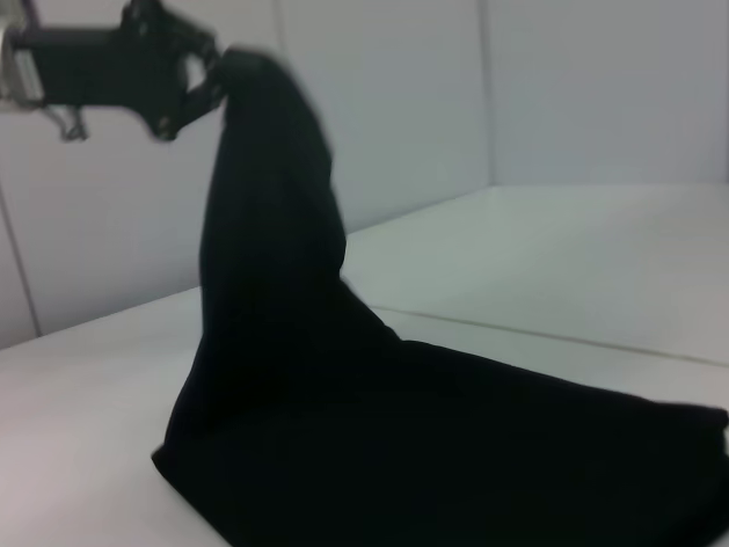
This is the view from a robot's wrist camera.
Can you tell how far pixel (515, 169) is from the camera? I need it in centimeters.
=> Maybe 121.7 cm.
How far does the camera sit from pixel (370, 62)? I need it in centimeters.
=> Somewhere near 106.9 cm.
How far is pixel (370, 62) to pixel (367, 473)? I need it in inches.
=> The distance is about 31.8 in.
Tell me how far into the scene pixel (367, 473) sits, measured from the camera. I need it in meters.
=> It's roughly 0.387 m from the lens.
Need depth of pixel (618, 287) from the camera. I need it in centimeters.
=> 64.0 cm, roughly.
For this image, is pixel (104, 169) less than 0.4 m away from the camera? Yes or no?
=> No.
